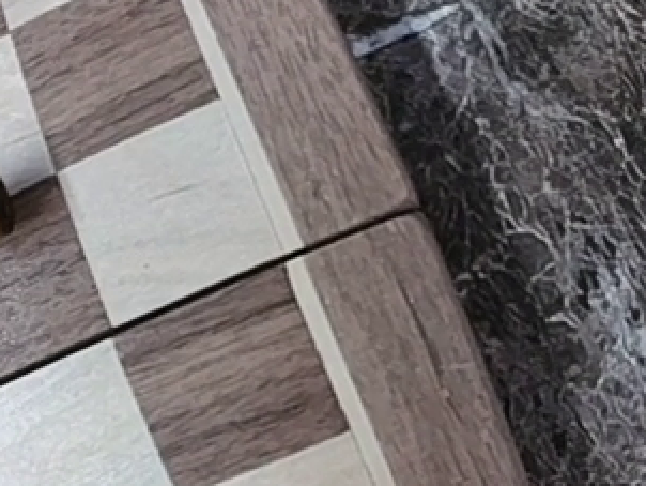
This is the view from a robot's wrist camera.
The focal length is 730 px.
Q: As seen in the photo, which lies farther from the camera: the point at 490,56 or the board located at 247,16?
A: The point at 490,56 is further.
